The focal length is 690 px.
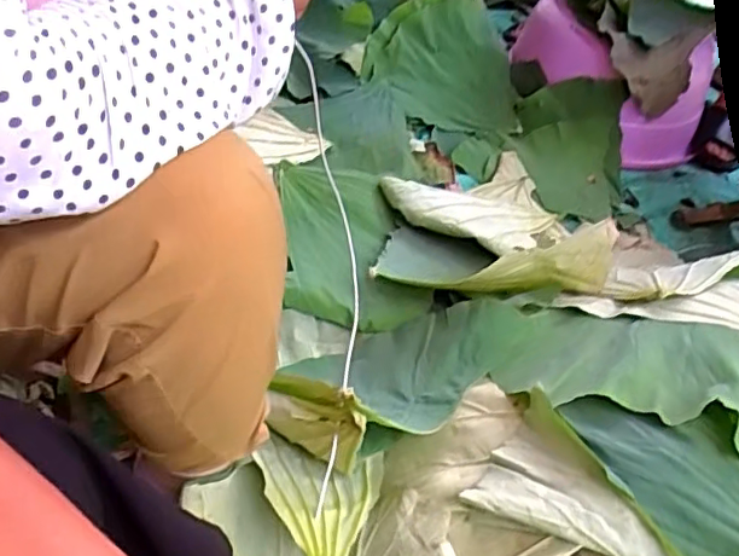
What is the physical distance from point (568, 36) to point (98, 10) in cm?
114.0

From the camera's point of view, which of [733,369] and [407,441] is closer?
[733,369]

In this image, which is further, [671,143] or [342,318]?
[671,143]

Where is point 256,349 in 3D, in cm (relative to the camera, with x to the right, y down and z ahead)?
(-7.5, 4.8, 45.6)

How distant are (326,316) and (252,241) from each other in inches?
21.12

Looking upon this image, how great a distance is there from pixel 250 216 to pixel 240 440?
9.27 inches

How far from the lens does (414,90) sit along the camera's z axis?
132.3 centimetres

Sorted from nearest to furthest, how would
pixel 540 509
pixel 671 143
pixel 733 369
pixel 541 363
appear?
1. pixel 540 509
2. pixel 733 369
3. pixel 541 363
4. pixel 671 143

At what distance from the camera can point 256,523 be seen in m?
0.657

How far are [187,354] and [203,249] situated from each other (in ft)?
0.245

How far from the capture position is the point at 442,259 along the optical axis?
3.398ft

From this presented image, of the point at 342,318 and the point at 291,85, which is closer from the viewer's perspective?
the point at 342,318

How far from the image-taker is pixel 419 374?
0.784m

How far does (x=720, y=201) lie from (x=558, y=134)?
320mm

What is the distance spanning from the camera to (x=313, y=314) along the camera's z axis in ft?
3.061

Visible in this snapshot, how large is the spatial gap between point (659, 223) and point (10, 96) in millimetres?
1145

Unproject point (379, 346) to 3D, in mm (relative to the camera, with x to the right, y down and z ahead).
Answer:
(13, 87, 879)

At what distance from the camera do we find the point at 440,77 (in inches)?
53.25

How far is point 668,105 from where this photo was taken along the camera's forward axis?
4.189 feet

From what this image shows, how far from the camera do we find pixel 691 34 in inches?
49.09

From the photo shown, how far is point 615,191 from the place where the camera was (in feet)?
4.111

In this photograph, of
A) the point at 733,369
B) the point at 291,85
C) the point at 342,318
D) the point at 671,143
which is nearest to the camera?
the point at 733,369

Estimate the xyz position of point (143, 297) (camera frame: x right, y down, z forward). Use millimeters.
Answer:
(-129, 11, 391)
